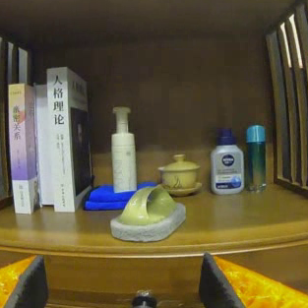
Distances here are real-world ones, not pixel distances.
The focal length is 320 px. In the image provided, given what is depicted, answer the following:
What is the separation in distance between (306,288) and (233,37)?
58.9 cm

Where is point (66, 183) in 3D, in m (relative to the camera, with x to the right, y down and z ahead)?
(-0.139, 0.056, 0.502)

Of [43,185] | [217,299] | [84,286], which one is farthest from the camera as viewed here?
[43,185]

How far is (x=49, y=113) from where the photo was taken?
497 mm

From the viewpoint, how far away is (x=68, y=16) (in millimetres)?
495

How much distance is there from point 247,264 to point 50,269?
0.217 meters

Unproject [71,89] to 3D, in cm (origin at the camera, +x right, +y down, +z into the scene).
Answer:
(-13.9, -12.6, 52.3)

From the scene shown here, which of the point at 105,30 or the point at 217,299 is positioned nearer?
the point at 217,299

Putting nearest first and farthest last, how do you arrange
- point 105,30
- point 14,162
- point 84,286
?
point 84,286
point 14,162
point 105,30

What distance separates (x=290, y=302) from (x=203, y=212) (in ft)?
1.255

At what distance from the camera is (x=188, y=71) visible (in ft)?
2.228

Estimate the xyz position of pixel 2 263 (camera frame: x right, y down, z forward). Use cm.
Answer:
(-17.6, 15.3, 33.4)

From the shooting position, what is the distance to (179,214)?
0.406m

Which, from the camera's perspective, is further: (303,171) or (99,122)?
(99,122)

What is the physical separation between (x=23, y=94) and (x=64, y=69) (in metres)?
0.084

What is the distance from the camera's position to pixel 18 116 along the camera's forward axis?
47.6cm

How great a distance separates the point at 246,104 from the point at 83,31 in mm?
385

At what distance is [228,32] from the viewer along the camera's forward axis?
63.4cm

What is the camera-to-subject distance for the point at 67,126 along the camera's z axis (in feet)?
1.636

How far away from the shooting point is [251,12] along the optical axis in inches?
20.39

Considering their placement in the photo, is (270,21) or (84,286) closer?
(84,286)

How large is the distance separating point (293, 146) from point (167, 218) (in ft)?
1.062

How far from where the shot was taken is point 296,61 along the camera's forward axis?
20.39 inches
